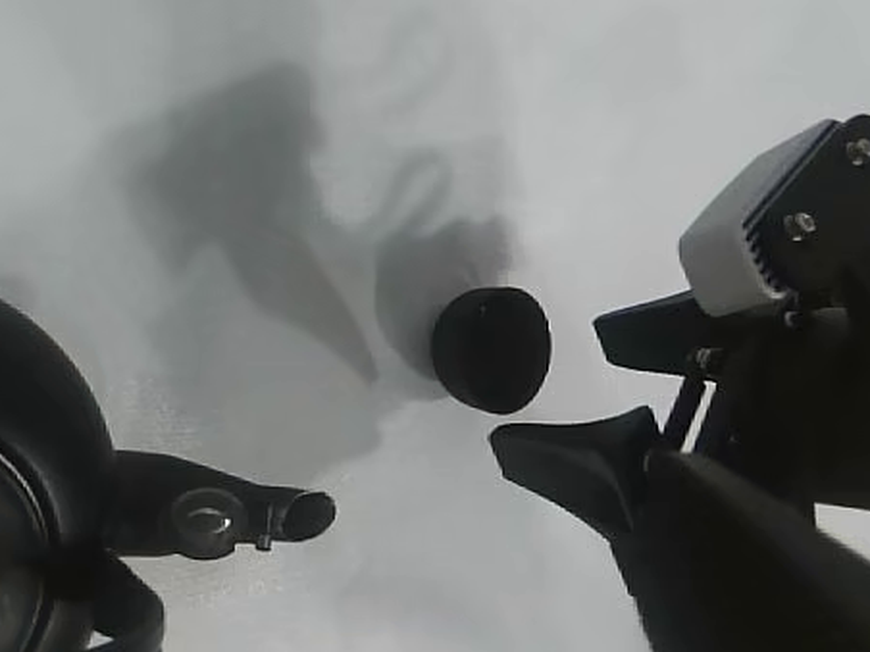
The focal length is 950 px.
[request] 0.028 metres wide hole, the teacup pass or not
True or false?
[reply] False
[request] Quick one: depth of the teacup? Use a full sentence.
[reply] From the viewpoint of this photo, the teacup is 0.378 metres away.
